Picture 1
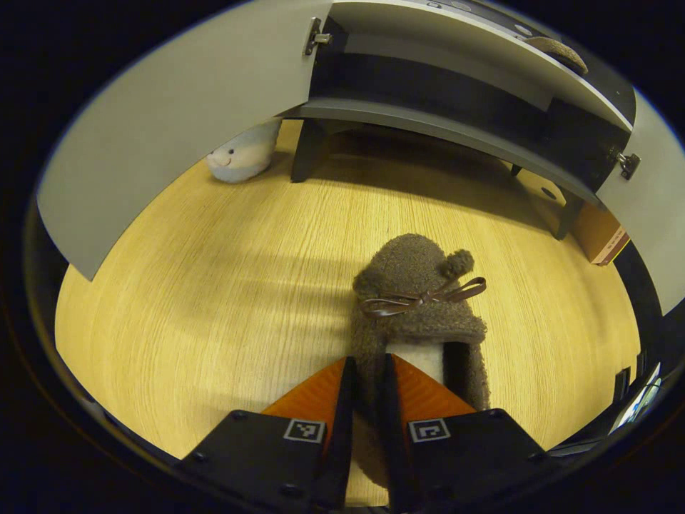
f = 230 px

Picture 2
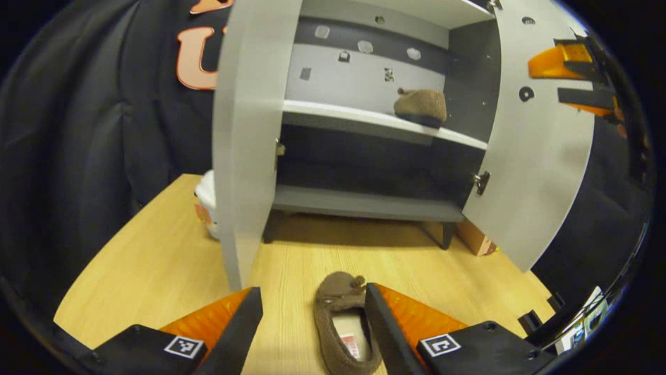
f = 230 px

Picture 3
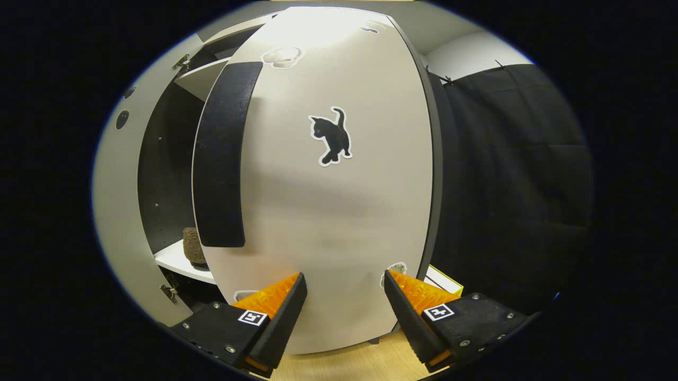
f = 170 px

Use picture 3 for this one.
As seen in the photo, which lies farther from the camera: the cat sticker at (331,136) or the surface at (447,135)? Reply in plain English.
The surface at (447,135) is the farther one.

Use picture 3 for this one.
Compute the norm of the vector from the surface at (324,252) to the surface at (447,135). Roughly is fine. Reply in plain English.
It's about 96cm.

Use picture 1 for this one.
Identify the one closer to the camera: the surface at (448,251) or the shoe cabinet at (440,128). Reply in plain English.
The shoe cabinet at (440,128), it seems.

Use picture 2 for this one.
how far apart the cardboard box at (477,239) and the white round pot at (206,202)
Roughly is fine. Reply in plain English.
Roughly 75cm in a straight line.

